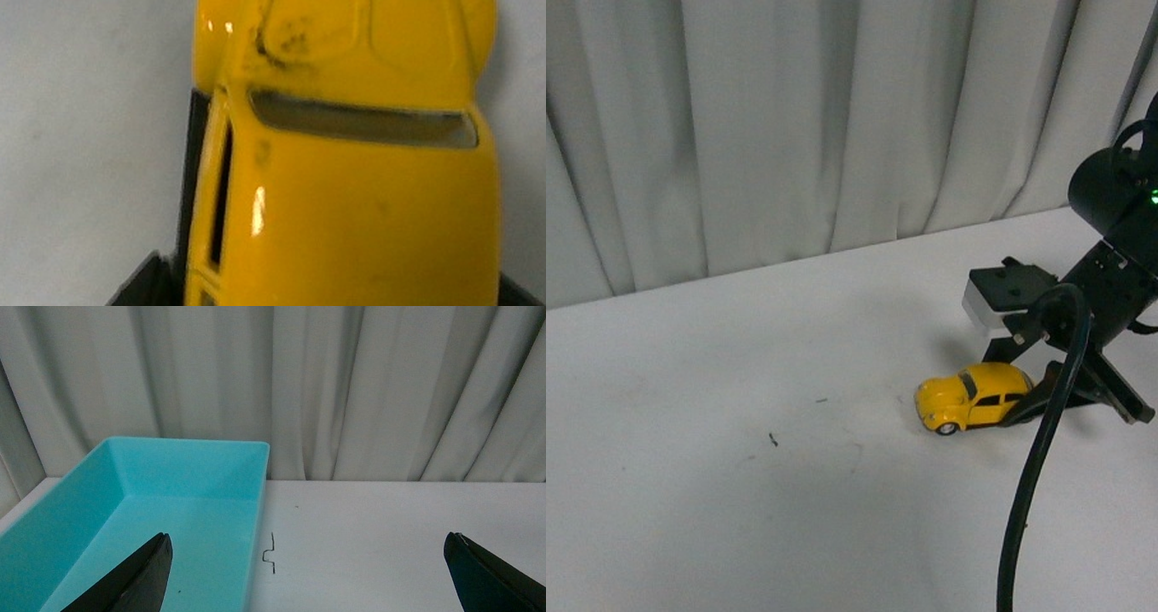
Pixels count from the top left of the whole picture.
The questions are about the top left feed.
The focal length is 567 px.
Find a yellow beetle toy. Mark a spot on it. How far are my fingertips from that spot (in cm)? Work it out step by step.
Where the fingertips would meet: pixel (277, 267), depth ≈ 10.0 cm
Yellow beetle toy: pixel (345, 190), depth ≈ 7.1 cm
Forward = object depth − fingertip depth = 7.1 − 10.0 = -2.9 cm
Right of the fingertips ≈ 0.6 cm
Down from the fingertips ≈ -1.6 cm
Distance = √(forward² + right² + down²) = √((-2.9)² + 0.6² + (-1.6)²) = 3.4 cm
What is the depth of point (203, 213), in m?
0.078
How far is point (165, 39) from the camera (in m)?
0.109
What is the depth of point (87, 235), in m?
0.109
